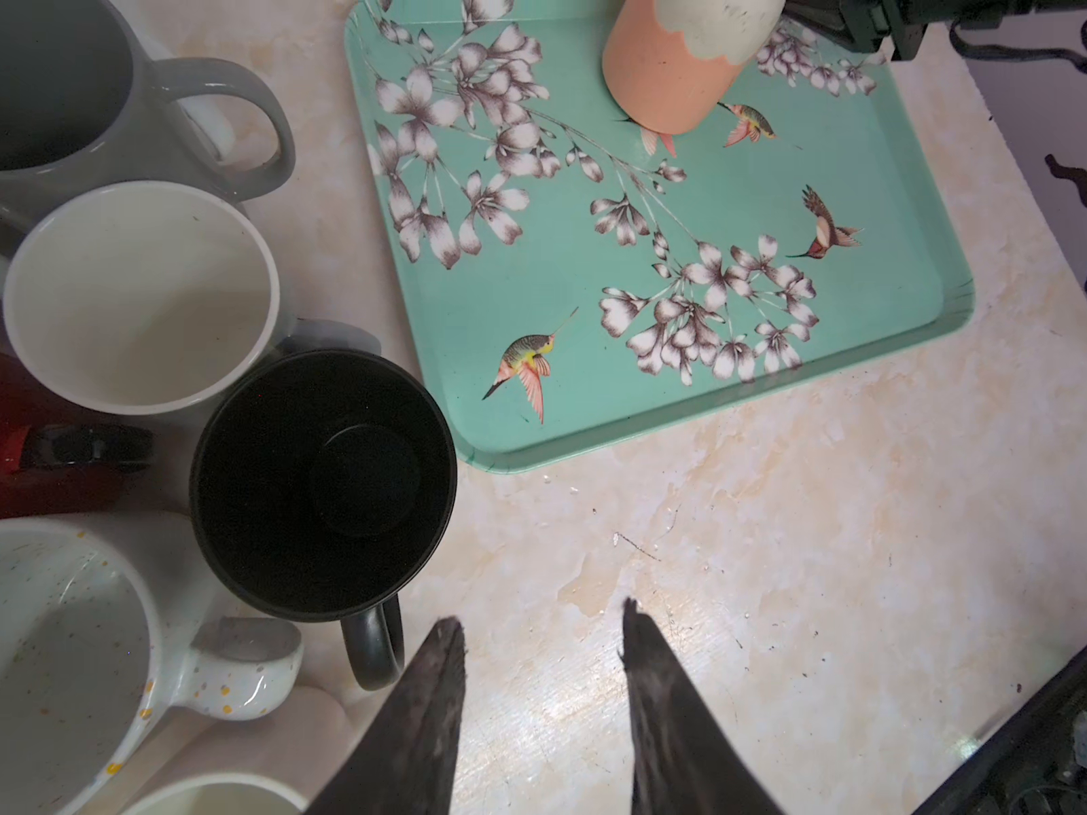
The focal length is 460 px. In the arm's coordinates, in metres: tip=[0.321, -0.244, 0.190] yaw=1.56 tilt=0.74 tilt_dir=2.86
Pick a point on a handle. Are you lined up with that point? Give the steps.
Handle: at (371, 632)
Going straight down, the gripper lands at: (467, 559)
Gap right in the image ~ -0.042 m
Gap up in the image ~ -0.013 m
Image right, in the arm's axes = (cos(yaw), sin(yaw)) = (cos(1.56), sin(1.56)) = (0.011, 1.000)
Image up, in the arm's axes = (-sin(yaw), cos(yaw)) = (-1.000, 0.011)
Move = gap right * image right + gap up * image up = -0.042 * (0.011, 1.000) + (-0.013) * (-1.000, 0.011) = (0.013, -0.042) m
New position = tip + move = (0.321, -0.244) + (0.013, -0.042) = (0.334, -0.286) m
Distance to move = sqrt(0.013**2 + (-0.042)**2) = 0.044 m
Lined up (within 0.02 m)? 0.044 >= 0.02, so no
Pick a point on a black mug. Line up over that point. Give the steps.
Black mug: at (325, 477)
Going straight down, the gripper lands at: (467, 559)
Gap right in the image ~ -0.079 m
Gap up in the image ~ 0.044 m
Image right, in the arm's axes = (cos(yaw), sin(yaw)) = (cos(1.56), sin(1.56)) = (0.011, 1.000)
Image up, in the arm's axes = (-sin(yaw), cos(yaw)) = (-1.000, 0.011)
Move = gap right * image right + gap up * image up = -0.079 * (0.011, 1.000) + 0.044 * (-1.000, 0.011) = (-0.045, -0.079) m
New position = tip + move = (0.321, -0.244) + (-0.045, -0.079) = (0.276, -0.323) m
Distance to move = sqrt((-0.045)**2 + (-0.079)**2) = 0.091 m
Lined up before the move (within 0.02 m)? 0.091 >= 0.02, so no
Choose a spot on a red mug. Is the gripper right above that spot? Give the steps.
Red mug: at (26, 471)
Going straight down, the gripper lands at: (467, 559)
Gap right in the image ~ -0.163 m
Gap up in the image ~ 0.040 m
Image right, in the arm's axes = (cos(yaw), sin(yaw)) = (cos(1.56), sin(1.56)) = (0.011, 1.000)
Image up, in the arm's axes = (-sin(yaw), cos(yaw)) = (-1.000, 0.011)
Move = gap right * image right + gap up * image up = -0.163 * (0.011, 1.000) + 0.040 * (-1.000, 0.011) = (-0.042, -0.163) m
New position = tip + move = (0.321, -0.244) + (-0.042, -0.163) = (0.279, -0.407) m
Distance to move = sqrt((-0.042)**2 + (-0.163)**2) = 0.168 m
Lined up (within 0.02 m)? 0.168 >= 0.02, so no
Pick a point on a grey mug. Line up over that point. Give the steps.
Grey mug: at (26, 97)
Going straight down, the gripper lands at: (467, 559)
Gap right in the image ~ -0.185 m
Gap up in the image ~ 0.175 m
Image right, in the arm's axes = (cos(yaw), sin(yaw)) = (cos(1.56), sin(1.56)) = (0.011, 1.000)
Image up, in the arm's axes = (-sin(yaw), cos(yaw)) = (-1.000, 0.011)
Move = gap right * image right + gap up * image up = -0.185 * (0.011, 1.000) + 0.175 * (-1.000, 0.011) = (-0.177, -0.183) m
New position = tip + move = (0.321, -0.244) + (-0.177, -0.183) = (0.144, -0.427) m
Distance to move = sqrt((-0.177)**2 + (-0.183)**2) = 0.255 m
Lined up before the move (within 0.02 m)? 0.255 >= 0.02, so no
